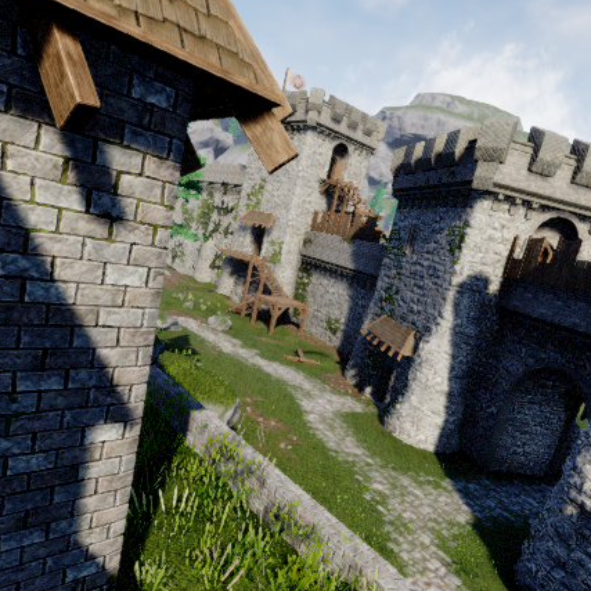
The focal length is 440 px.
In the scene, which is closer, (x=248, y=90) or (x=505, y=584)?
(x=248, y=90)

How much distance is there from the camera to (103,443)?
13.1ft

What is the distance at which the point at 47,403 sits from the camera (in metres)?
3.56

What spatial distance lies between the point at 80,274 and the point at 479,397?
25.5 m

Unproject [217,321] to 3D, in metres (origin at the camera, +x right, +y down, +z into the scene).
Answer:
(-7.22, 2.50, 40.44)

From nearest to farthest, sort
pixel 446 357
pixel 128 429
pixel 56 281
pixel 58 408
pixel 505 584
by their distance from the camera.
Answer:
pixel 56 281, pixel 58 408, pixel 128 429, pixel 505 584, pixel 446 357

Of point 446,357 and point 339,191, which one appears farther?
point 339,191

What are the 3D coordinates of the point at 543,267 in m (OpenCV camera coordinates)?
(11.65, -1.24, 21.79)

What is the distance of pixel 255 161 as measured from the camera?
168ft

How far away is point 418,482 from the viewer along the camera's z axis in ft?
67.4

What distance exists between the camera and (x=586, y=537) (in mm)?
13618

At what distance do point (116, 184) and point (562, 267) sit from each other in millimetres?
21767

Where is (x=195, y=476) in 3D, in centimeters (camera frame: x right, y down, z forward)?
(-196, 356, 838)

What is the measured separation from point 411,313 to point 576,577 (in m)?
15.9

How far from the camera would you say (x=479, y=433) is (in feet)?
80.5

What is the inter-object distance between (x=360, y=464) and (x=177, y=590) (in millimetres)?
16474

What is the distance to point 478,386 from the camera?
25430mm

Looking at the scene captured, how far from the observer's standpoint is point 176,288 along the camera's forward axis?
55.1 meters

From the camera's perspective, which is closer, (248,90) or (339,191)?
(248,90)

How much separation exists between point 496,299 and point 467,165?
23.9 ft

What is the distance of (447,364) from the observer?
2422 cm

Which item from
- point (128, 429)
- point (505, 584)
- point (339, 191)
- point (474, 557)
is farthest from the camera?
point (339, 191)

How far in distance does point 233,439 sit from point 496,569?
39.4ft
